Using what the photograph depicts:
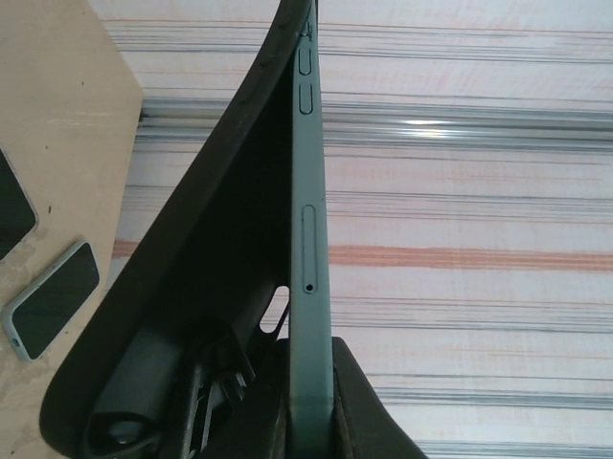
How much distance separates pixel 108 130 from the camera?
1.820 feet

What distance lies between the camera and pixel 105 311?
0.078 meters

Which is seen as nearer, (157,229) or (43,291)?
(157,229)

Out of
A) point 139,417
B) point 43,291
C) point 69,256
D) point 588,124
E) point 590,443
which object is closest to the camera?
point 139,417

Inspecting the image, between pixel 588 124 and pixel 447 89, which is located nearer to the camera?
pixel 447 89

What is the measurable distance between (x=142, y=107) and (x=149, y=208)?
0.625 feet

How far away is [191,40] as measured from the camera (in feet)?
1.824

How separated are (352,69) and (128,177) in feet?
1.461

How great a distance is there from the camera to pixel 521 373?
594 mm

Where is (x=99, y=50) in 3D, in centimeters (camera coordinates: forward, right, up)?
(52.2, -28.8, 25.0)

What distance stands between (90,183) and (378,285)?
469 millimetres

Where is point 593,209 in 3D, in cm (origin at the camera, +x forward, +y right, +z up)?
(68.1, 53.6, 3.2)

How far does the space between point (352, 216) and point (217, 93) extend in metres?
0.328

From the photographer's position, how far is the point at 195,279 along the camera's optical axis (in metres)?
0.096

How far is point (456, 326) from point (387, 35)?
468mm

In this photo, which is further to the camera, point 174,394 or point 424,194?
point 424,194

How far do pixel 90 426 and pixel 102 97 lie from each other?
573mm

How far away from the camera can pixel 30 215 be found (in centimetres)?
38.5

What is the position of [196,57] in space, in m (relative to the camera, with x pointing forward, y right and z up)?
(0.587, -0.168, 0.268)

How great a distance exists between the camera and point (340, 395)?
0.069 meters

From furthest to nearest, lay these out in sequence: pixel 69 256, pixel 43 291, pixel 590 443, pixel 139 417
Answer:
pixel 590 443, pixel 69 256, pixel 43 291, pixel 139 417

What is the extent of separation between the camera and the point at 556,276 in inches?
25.31

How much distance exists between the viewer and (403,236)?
26.09 inches
